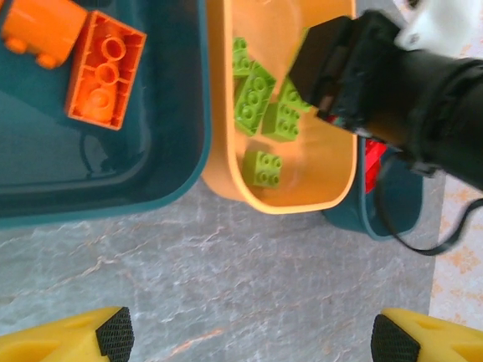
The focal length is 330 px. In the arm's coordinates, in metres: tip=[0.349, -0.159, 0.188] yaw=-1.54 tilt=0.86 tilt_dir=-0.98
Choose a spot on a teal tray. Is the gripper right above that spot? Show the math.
Teal tray: at (55, 169)
Where the gripper would land: (72, 247)
Error right in the picture ≈ -0.009 m
Error up in the picture ≈ 0.052 m
Picture right, in the arm's axes = (cos(yaw), sin(yaw)) = (cos(-1.54), sin(-1.54)) = (0.031, -1.000)
Picture up, in the arm's axes = (-sin(yaw), cos(yaw)) = (1.000, 0.031)
Move = error right · picture right + error up · picture up = -0.009 · (0.031, -1.000) + 0.052 · (1.000, 0.031) = (0.052, 0.011) m
Goal = tip + move = (0.349, -0.159) + (0.052, 0.011) = (0.401, -0.148) m
Distance to move = √(0.052² + 0.011²) = 0.053 m
Lined up (within 0.02 m)? 0.053 ≥ 0.02, so no
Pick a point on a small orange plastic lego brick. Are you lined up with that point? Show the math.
Small orange plastic lego brick: at (110, 48)
Where the gripper would land: (72, 247)
Error right in the picture ≈ 0.016 m
Error up in the picture ≈ 0.128 m
Picture right, in the arm's axes = (cos(yaw), sin(yaw)) = (cos(-1.54), sin(-1.54)) = (0.031, -1.000)
Picture up, in the arm's axes = (-sin(yaw), cos(yaw)) = (1.000, 0.031)
Move = error right · picture right + error up · picture up = 0.016 · (0.031, -1.000) + 0.128 · (1.000, 0.031) = (0.128, -0.012) m
Goal = tip + move = (0.349, -0.159) + (0.128, -0.012) = (0.477, -0.171) m
Distance to move = √(0.128² + (-0.012)²) = 0.129 m
Lined up (within 0.02 m)? 0.129 ≥ 0.02, so no
